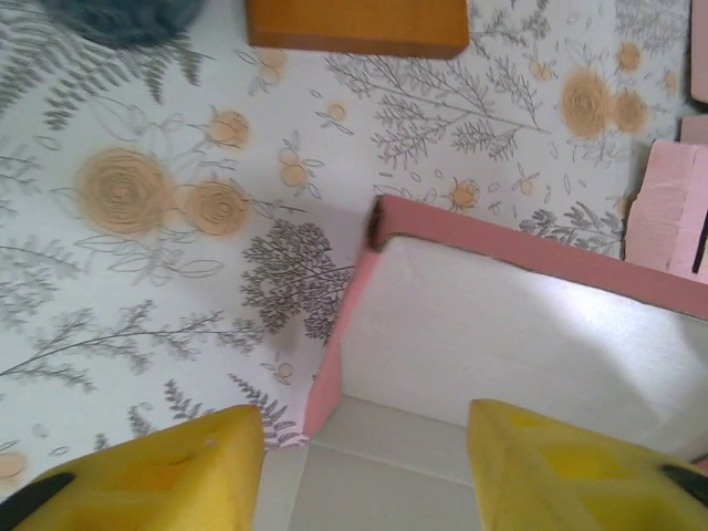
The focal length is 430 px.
Is it wrong to say the dark mug isn't to the right of the wooden block at (416,28)? no
If I nudge the dark mug horizontally to increase its separation from the gripper, does it move left or right? left
